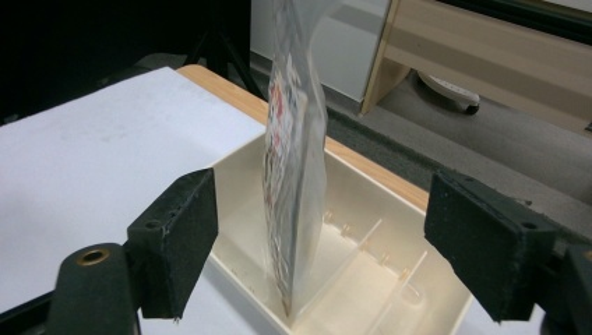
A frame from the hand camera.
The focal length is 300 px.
the spot at pixel column 334, row 270 z-depth:
31.2 cm
the spot at pixel column 366, row 84 distance from lens:
146.4 cm
the spot at pixel column 305, row 300 depth:
28.8 cm
the spot at pixel column 360, row 143 depth value:
141.9 cm
